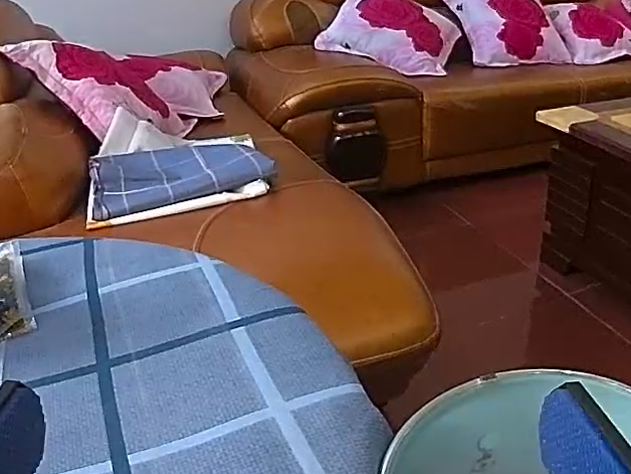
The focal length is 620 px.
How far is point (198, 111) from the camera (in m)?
1.90
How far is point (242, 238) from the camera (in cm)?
109.5
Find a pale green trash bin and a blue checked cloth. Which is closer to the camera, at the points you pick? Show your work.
Pale green trash bin: pixel (476, 437), depth ≈ 41.6 cm
Blue checked cloth: pixel (152, 178), depth ≈ 127.9 cm
Comparison: 41.6 < 127.9
Closer to the camera: pale green trash bin
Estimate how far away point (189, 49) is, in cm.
265.6
